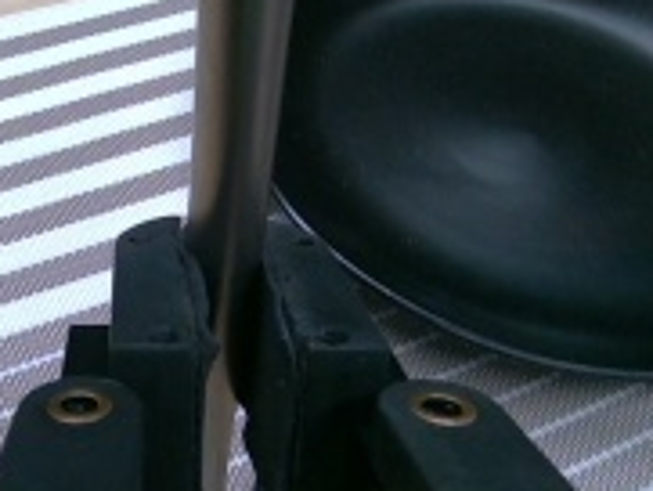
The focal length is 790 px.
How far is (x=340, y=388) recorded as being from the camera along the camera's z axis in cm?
8.1

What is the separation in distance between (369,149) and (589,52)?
0.345 feet

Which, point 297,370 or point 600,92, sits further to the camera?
point 600,92

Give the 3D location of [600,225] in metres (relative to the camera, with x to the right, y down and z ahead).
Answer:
(0.087, -0.006, 0.282)

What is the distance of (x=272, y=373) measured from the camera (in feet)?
0.288

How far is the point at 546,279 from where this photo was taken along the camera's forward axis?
0.867ft

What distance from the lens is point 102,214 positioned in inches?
10.13

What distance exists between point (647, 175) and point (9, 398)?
22.6cm

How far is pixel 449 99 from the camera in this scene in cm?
30.5

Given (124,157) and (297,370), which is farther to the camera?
(124,157)

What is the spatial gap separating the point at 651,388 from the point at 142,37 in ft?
0.717

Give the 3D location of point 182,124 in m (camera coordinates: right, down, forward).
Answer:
(-0.054, -0.045, 0.288)

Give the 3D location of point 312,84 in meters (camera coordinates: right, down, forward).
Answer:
(-0.007, -0.059, 0.292)

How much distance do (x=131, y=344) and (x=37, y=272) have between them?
0.590 feet

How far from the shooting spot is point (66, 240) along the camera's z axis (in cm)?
24.9

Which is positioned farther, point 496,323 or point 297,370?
point 496,323

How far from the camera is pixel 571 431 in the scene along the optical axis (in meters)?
0.242

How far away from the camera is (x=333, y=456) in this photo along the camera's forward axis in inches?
3.25

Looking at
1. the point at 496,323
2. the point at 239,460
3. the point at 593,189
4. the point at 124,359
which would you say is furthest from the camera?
the point at 593,189

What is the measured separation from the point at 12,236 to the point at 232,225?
0.599 feet

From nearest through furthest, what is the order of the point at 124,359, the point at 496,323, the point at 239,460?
the point at 124,359 → the point at 239,460 → the point at 496,323

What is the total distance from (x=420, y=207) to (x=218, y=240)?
18.9 cm

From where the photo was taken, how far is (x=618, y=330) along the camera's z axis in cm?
24.9
